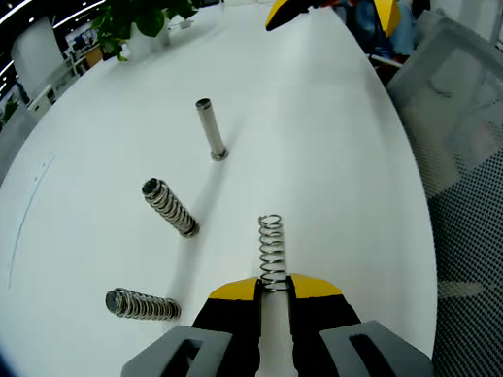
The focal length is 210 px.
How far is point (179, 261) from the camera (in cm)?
13.1
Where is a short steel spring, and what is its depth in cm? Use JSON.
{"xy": [274, 275], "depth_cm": 12.4}
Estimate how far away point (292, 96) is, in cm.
23.5
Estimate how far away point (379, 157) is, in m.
0.175
